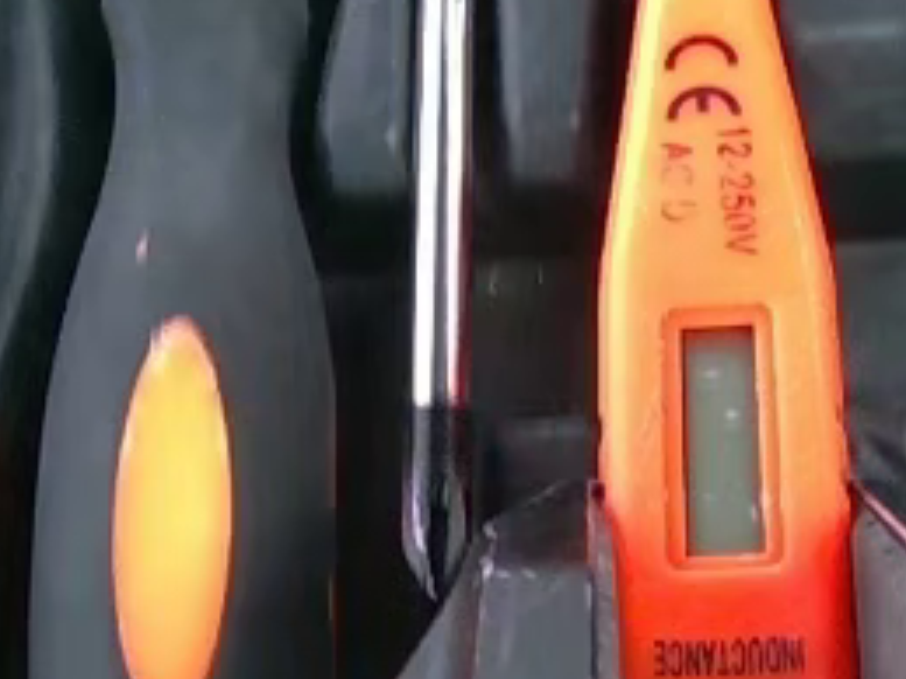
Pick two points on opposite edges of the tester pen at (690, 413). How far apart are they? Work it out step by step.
Physical size ≈ 1.6 cm
Edge pixels: (598, 417), (839, 408)
Apparent size = √((839 − 598)² + (417 − 408)²) = 241 px
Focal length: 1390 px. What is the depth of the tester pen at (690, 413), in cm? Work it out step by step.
Distance = focal length × physical size / apparent size = 1390 × 1.6 / 241 = 9.2 cm
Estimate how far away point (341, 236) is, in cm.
11.9
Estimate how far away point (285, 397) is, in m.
0.106
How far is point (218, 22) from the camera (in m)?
0.117
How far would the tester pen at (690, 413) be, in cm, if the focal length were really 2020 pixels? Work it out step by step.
Distance = focal length × physical size / apparent size = 2020 × 1.6 / 241 = 13.4 cm
